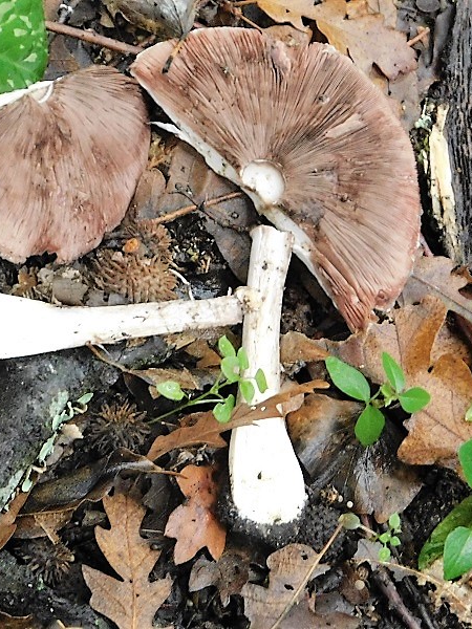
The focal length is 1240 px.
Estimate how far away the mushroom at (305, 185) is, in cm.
57.8
